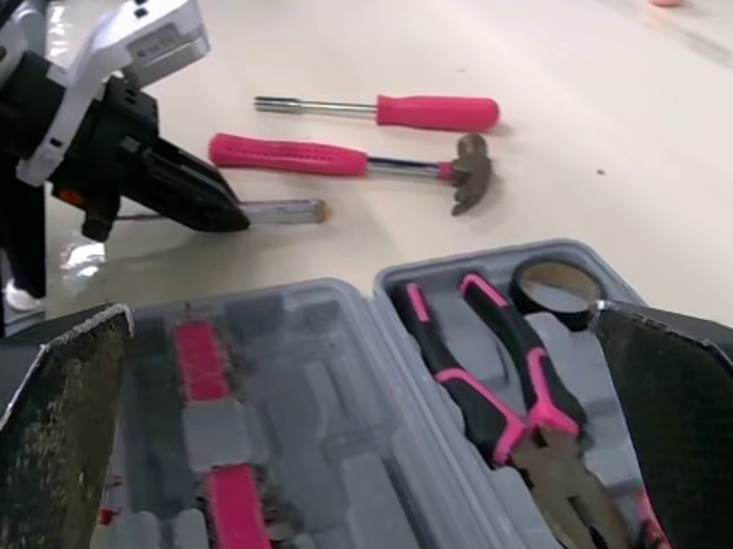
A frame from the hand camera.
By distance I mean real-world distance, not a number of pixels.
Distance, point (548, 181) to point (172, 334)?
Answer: 257 mm
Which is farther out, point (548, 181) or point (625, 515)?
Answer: Point (548, 181)
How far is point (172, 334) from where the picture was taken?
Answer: 291 mm
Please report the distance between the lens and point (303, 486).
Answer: 242 mm
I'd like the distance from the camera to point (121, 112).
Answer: 310 mm
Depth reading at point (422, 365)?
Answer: 281 mm
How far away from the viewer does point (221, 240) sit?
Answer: 361 mm
